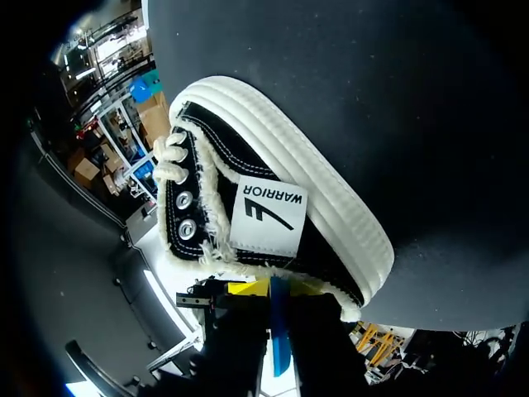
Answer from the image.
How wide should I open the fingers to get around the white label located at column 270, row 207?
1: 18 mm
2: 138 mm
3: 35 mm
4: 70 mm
3
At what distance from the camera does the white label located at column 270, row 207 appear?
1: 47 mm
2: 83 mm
2
